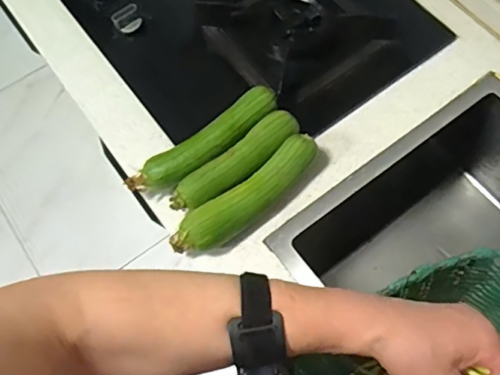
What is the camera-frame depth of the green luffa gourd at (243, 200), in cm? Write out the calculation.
Edge pixels: (175, 252), (317, 146)
Physical span parallel to the image plane ≈ 22.9 cm
Apparent span = sqrt((317 - 175)^2 + (252 - 146)^2) = 177 px
Focal length ≈ 510 px
Distance from the camera = focal length * physical span / apparent span = 510 * 22.9 / 177 = 66.0 cm
